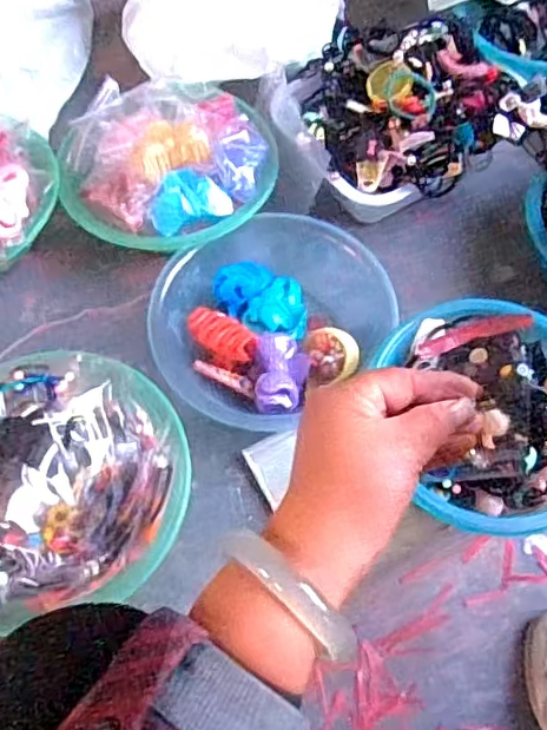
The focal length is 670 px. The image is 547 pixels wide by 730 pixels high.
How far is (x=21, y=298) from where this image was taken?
73.3 cm

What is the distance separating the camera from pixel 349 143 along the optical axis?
0.717m

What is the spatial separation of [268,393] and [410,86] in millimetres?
370

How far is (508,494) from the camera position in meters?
0.597

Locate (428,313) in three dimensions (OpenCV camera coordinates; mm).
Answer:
(153, -51, 646)

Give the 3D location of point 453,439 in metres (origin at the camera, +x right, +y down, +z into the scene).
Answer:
(0.089, 0.037, 0.327)

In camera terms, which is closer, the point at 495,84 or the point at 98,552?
the point at 98,552

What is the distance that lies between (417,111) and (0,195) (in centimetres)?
43.9

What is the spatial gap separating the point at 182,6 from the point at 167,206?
0.344m

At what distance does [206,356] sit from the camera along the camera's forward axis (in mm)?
694

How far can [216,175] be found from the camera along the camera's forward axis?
703mm

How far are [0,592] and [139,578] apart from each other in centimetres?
10.4

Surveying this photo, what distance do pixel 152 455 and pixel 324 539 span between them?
0.302 metres

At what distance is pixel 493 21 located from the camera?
84.2 centimetres

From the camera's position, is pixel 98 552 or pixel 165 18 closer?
pixel 98 552

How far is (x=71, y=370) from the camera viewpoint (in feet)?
1.990

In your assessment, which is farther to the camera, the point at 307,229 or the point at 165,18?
the point at 165,18

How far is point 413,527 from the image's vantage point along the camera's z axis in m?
0.628

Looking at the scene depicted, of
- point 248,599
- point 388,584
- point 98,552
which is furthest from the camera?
point 388,584

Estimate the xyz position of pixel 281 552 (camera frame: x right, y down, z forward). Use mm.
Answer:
(4, 80, 288)

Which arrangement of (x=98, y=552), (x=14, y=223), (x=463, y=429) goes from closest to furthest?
(x=463, y=429)
(x=98, y=552)
(x=14, y=223)

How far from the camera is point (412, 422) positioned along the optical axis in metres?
0.314

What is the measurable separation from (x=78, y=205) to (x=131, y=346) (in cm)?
16.0
